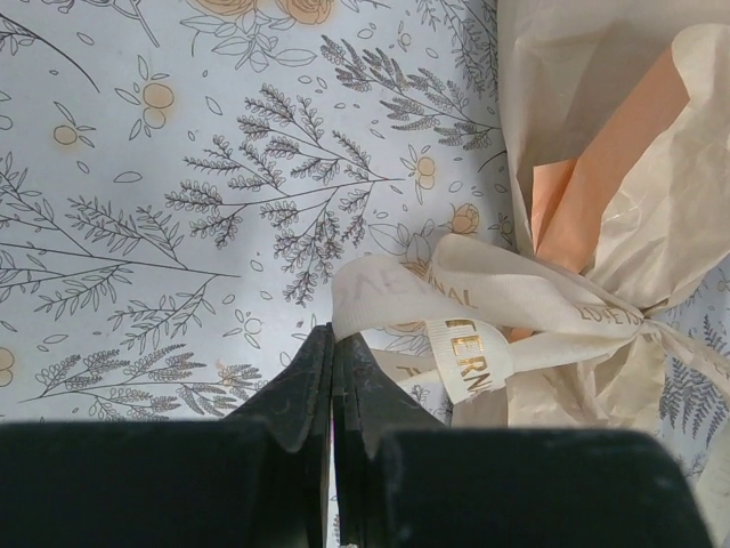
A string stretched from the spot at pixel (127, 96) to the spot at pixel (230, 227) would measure 2.8 inches.
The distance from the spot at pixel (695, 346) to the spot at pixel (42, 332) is 12.9 inches.
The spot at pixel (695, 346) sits 10.8 inches from the camera.
